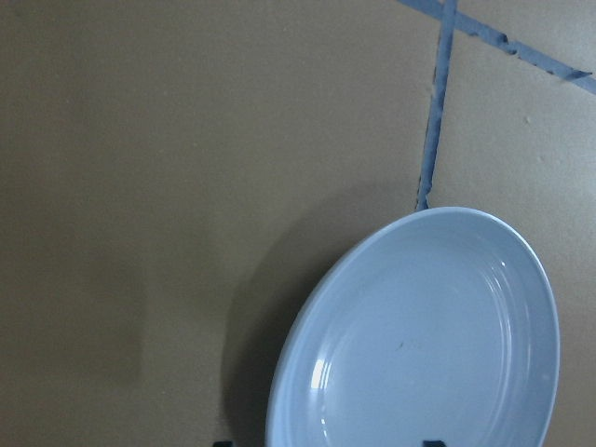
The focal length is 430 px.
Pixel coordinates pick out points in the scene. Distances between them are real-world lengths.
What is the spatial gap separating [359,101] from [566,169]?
182 mm

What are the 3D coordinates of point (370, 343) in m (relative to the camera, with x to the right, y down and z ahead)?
(0.038, 0.062, 0.230)

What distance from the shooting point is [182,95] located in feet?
0.590

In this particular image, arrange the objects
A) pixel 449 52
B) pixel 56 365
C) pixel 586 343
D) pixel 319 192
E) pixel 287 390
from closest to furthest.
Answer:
pixel 56 365 < pixel 287 390 < pixel 319 192 < pixel 449 52 < pixel 586 343

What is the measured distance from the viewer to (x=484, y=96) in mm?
262

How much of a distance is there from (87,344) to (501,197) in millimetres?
247

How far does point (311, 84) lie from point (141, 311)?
12.8 centimetres

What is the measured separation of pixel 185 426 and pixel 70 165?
0.395ft

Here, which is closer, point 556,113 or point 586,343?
point 556,113

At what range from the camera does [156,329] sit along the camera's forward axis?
18.2 cm

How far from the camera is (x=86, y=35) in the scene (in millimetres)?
162

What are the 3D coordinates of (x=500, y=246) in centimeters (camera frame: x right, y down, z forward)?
(11.8, 1.2, 25.2)

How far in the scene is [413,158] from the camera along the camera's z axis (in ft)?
0.788

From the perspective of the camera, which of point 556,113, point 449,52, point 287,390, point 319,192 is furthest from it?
point 556,113

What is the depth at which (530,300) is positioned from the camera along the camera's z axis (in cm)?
27.1

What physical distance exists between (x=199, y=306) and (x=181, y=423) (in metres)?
0.052

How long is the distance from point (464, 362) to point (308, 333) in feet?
0.401

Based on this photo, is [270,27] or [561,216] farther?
[561,216]

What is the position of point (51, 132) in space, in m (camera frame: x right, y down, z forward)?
(-0.091, -0.034, 0.159)

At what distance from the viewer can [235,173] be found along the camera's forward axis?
0.193 metres

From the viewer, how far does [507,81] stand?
27.1 cm

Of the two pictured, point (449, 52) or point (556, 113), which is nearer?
point (449, 52)

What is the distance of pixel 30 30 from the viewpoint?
0.153 m
